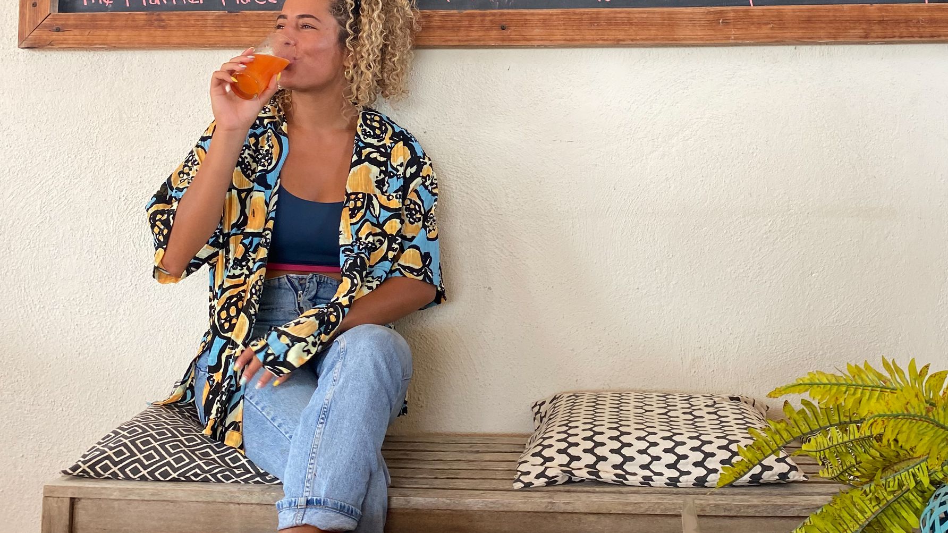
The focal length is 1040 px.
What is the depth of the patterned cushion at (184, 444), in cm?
190.2
